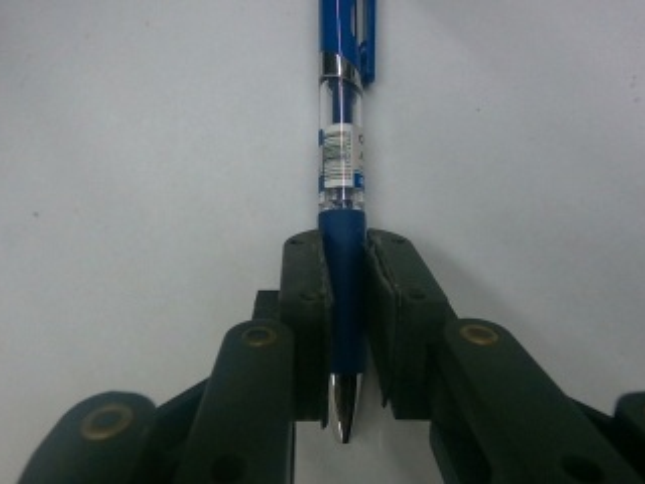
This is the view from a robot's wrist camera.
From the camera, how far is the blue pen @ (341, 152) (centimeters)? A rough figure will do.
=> 9
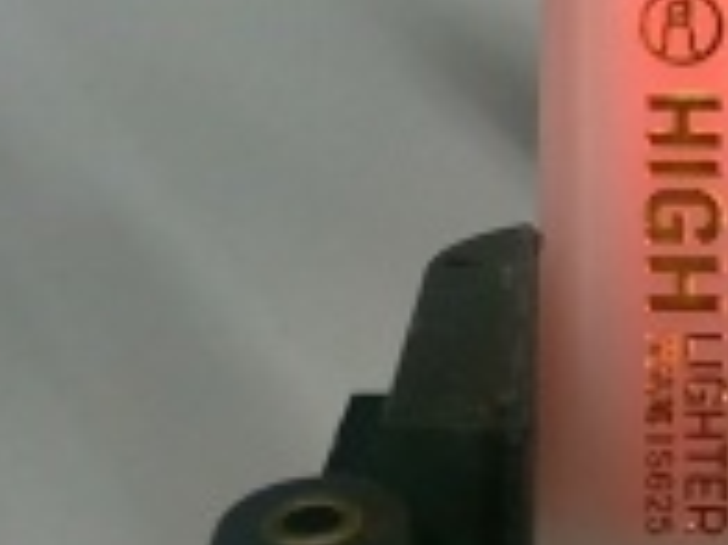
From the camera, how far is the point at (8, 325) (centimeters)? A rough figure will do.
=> 22
